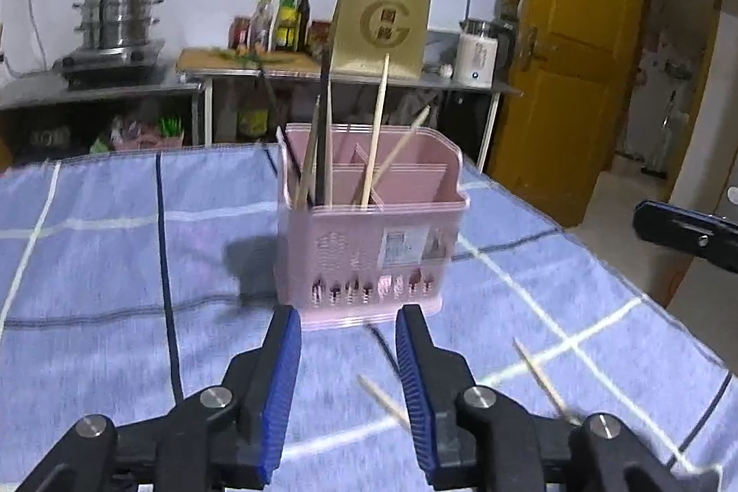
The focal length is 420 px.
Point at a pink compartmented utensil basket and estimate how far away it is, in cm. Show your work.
Position in the image: (350, 265)
Edges: (279, 223), (457, 231)
Span in pixels = sqrt((457 - 279)^2 + (231 - 223)^2) = 178 px
True span ≈ 14.3 cm
Distance = focal length * true span / span in pixels = 420 * 14.3 / 178 = 33.7 cm
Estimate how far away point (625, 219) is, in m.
2.305
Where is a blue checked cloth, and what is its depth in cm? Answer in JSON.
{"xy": [42, 324], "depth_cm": 27.5}
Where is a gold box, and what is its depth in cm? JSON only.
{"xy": [381, 18], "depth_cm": 118.8}
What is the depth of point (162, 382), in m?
0.259
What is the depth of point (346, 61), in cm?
125.8
